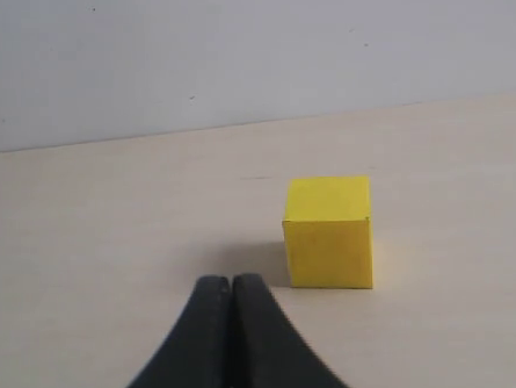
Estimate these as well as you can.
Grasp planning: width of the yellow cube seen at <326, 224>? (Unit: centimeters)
~5.6 centimeters.
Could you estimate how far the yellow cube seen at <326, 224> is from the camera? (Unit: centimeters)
~37.5 centimeters.
